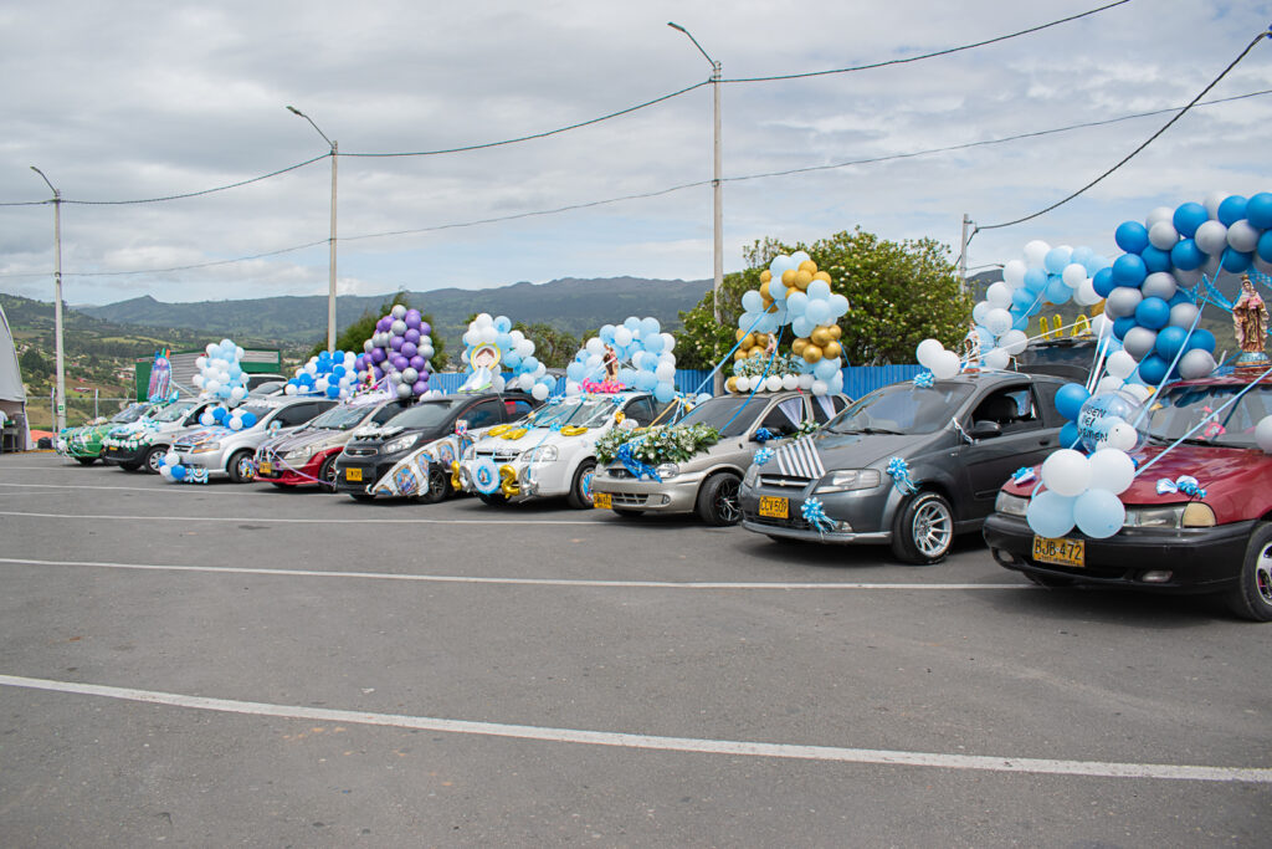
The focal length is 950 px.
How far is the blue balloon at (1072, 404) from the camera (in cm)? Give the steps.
Edge pixels: (1081, 384), (1062, 416)
Real size ≈ 30.7 cm
Size in the image = sqrt((1081 - 1062)^2 + (416 - 384)^2) = 37 px
Depth = focal length * real size / size in the image = 950 * 30.7 / 37 = 788.2 cm
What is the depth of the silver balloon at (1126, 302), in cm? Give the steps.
Edge pixels: (1106, 299), (1142, 299)
Real size ≈ 29.7 cm
Size in the image = 1142 - 1106 = 36 px
Depth = focal length * real size / size in the image = 950 * 29.7 / 36 = 783.8 cm
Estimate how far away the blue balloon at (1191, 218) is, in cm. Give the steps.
Edge pixels: (1203, 205), (1179, 234)
Real size ≈ 29.0 cm
Size in the image = sqrt((1203 - 1179)^2 + (234 - 205)^2) = 38 px
Depth = focal length * real size / size in the image = 950 * 29.0 / 38 = 725.0 cm
